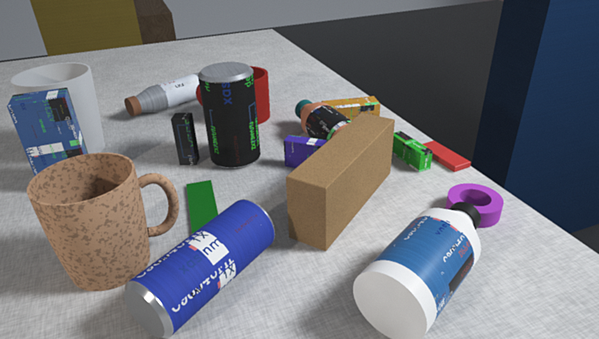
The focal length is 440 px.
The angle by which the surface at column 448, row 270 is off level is 53 degrees.
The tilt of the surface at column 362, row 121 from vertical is 90 degrees.
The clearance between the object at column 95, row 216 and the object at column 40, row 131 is 12.3 centimeters.
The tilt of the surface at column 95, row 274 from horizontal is 84 degrees.
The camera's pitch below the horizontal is 31 degrees.
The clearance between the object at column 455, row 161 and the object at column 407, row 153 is 1.9 centimeters.
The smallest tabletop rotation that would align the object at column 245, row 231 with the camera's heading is 35 degrees.
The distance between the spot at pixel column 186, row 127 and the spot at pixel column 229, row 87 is 8.6 centimeters.
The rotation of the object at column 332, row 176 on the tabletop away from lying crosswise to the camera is 58 degrees.
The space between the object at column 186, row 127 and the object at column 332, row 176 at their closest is 18.5 centimeters.
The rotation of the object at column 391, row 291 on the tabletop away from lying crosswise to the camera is 50 degrees.
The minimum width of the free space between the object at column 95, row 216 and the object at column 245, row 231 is 3.4 centimeters.
